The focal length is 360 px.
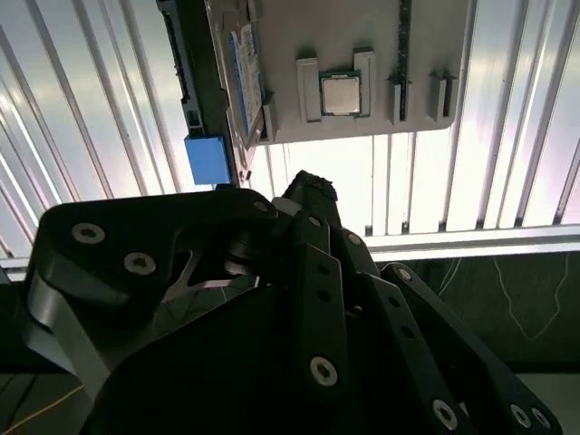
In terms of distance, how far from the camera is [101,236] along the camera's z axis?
0.242 ft

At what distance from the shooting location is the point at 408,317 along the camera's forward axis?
0.091 meters

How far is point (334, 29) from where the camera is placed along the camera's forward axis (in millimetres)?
290

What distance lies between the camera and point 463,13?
281 mm

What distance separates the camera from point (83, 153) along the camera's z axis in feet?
1.209

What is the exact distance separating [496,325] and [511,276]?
0.916ft

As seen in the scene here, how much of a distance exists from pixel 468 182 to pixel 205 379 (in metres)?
0.368

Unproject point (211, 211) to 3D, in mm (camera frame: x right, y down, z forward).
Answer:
(-21, -1, 99)

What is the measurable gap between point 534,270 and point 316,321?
65.78 inches

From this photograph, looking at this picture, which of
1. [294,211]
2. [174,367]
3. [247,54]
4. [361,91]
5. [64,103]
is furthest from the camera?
[64,103]

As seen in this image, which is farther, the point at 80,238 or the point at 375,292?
the point at 375,292

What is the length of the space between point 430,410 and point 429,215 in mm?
349

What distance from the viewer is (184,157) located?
36.5 centimetres

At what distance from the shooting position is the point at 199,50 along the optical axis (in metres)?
0.167

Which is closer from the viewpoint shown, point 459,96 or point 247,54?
point 247,54

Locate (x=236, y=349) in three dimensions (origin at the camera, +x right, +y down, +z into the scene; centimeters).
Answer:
(-1.0, 2.6, 6.9)

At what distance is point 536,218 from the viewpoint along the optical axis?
0.382 metres

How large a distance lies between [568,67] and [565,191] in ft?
0.416

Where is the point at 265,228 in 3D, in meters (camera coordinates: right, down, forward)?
(-0.007, 0.004, 0.109)

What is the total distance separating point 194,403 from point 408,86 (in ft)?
0.955

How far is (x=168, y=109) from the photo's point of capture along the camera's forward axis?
1.116ft

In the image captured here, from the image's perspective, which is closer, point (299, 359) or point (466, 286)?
point (299, 359)

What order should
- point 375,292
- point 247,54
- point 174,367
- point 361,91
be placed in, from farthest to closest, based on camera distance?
point 361,91, point 247,54, point 375,292, point 174,367
